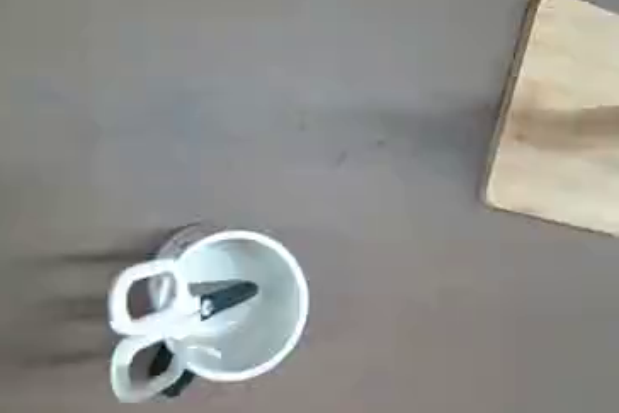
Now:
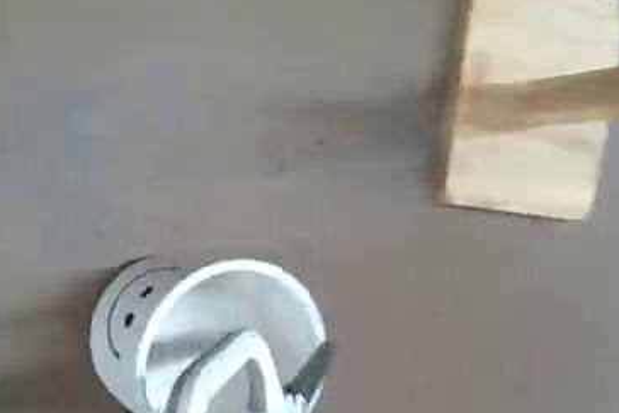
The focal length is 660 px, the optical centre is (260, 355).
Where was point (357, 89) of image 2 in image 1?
[418, 104]
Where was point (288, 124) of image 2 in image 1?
[354, 128]
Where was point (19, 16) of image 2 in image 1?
[161, 36]
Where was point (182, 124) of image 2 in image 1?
[269, 121]
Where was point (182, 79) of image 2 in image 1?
[273, 87]
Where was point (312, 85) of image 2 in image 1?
[378, 99]
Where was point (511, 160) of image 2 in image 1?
[555, 176]
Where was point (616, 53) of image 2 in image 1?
out of view
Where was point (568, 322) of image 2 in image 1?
[605, 327]
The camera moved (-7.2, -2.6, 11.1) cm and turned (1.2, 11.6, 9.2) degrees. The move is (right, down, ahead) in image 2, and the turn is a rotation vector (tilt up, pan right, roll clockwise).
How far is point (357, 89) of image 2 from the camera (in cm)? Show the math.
In image 1: (418, 104)
Lens distortion: small
Corrected for the turn = (418, 104) rotated by (-1.2, -11.6, -9.2) degrees = (242, 114)
Disparity in x = 242 − 357 = -115 px
Pixels from centre = 242 − 260 = -18 px
Depth = (focal length × move right − pixels from centre × move ahead) ÷ disparity = (660 × (-7.2) − (-18) × 11.1) ÷ (-115) = (-4752 − (-199.8)) ÷ (-115) = -4552.2 ÷ (-115) = 39.6 cm
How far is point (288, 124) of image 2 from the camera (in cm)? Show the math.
In image 1: (354, 128)
Lens distortion: small
Corrected for the turn = (354, 128) rotated by (-1.2, -11.6, -9.2) degrees = (184, 143)
Disparity in x = 184 − 288 = -104 px
Pixels from centre = 184 − 260 = -76 px
Depth = (focal length × move right − pixels from centre × move ahead) ÷ disparity = (660 × (-7.2) − (-76) × 11.1) ÷ (-104) = (-4752 − (-843.6)) ÷ (-104) = -3908.4 ÷ (-104) = 37.6 cm
